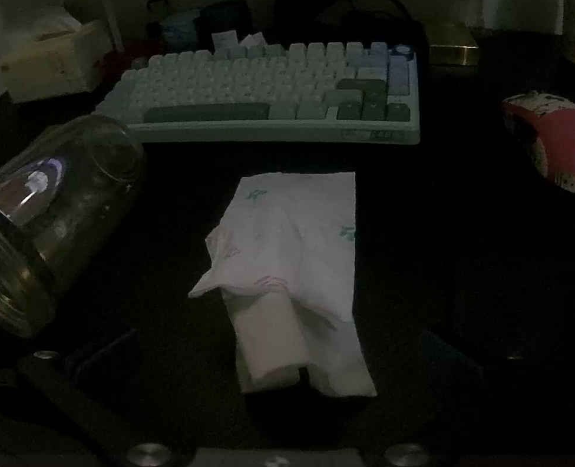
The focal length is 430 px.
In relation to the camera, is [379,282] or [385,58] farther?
[385,58]

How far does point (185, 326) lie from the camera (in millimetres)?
230

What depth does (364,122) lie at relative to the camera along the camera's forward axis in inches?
12.68

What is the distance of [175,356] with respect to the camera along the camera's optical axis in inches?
8.55

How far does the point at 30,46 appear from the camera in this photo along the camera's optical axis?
0.48 meters

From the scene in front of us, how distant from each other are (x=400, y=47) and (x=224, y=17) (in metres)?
0.21

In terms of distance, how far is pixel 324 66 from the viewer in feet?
1.23

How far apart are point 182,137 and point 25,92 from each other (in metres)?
0.32

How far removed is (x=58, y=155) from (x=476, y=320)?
255 mm

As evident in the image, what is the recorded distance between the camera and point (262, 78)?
1.238 feet

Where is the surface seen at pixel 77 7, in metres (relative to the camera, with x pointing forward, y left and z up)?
(0.596, 0.339, 0.365)

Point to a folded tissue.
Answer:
(299, 264)

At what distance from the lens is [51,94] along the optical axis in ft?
1.65

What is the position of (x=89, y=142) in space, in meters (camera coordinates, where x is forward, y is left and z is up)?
(0.261, 0.126, 0.058)

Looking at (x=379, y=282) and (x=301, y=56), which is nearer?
(x=379, y=282)

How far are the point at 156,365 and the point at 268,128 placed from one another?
0.664 ft

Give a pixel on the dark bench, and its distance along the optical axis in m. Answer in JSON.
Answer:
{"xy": [517, 276], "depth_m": 0.223}

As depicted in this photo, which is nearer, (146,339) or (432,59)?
(146,339)

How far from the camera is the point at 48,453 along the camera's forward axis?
2.06 inches
